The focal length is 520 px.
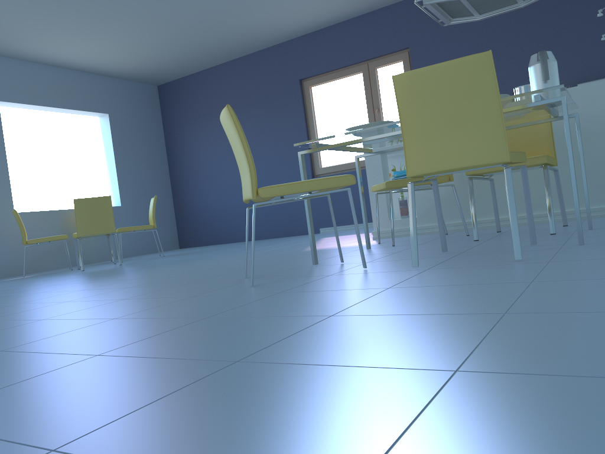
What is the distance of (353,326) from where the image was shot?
108cm

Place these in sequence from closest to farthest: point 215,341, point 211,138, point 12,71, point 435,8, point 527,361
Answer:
1. point 527,361
2. point 215,341
3. point 435,8
4. point 12,71
5. point 211,138

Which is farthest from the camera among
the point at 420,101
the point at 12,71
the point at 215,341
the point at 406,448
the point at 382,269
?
the point at 12,71

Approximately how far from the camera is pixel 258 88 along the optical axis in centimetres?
700

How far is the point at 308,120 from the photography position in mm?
6692

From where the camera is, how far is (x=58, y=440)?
66 centimetres

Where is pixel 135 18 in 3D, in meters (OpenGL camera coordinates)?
(-1.72, 2.16, -5.41)

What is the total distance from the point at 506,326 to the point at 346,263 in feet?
4.93

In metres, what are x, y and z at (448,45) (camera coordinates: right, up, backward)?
(1.58, 1.96, -5.67)

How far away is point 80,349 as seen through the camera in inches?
48.3

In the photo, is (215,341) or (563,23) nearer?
(215,341)

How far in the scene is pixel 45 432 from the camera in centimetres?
69

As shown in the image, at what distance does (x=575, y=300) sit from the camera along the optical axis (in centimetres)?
106

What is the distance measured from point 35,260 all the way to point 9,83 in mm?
2051

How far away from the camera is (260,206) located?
234 cm

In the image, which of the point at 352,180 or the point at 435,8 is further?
the point at 435,8

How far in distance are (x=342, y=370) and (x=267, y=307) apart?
0.70 metres

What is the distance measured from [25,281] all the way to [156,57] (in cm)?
342

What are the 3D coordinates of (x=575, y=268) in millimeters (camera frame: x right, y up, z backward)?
(754, -113, -1446)

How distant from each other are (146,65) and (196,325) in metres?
6.36

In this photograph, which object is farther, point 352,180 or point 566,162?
point 566,162

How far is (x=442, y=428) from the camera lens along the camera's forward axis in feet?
1.79

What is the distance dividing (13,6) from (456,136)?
470 centimetres
